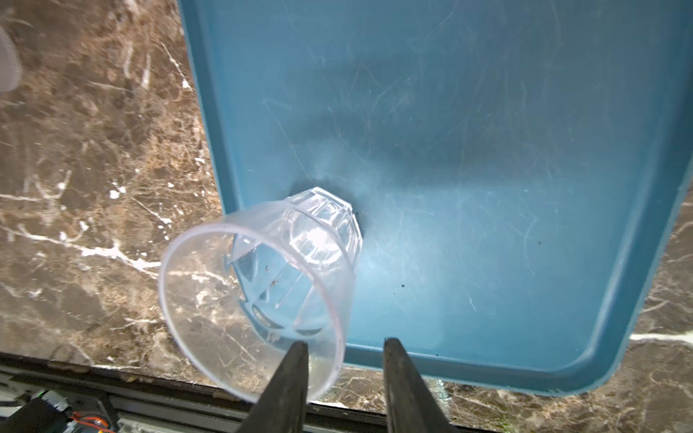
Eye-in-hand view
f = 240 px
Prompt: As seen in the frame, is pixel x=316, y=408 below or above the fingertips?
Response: Below.

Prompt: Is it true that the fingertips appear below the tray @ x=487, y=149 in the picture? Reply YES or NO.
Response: YES.

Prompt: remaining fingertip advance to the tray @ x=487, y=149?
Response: 8.0 cm forward.

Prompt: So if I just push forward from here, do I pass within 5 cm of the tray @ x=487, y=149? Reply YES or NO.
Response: NO

